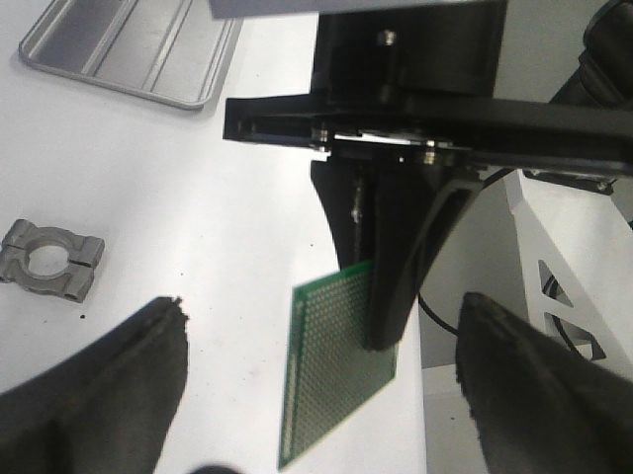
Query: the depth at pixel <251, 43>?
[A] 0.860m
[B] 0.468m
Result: B
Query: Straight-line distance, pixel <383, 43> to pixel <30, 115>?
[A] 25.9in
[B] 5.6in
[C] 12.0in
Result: C
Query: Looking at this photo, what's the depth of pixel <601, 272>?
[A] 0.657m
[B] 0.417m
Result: B
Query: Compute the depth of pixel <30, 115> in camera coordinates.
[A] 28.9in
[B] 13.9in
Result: B
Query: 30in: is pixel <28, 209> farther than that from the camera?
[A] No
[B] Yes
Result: A
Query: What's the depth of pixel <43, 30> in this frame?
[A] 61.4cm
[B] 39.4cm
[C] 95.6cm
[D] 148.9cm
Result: B
